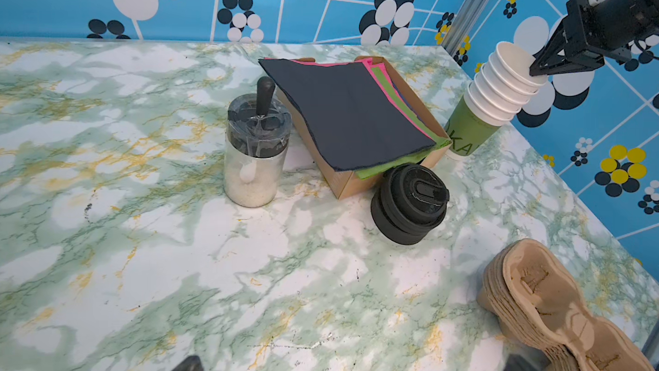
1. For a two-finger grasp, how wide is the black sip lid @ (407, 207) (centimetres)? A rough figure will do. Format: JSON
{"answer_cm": 10}
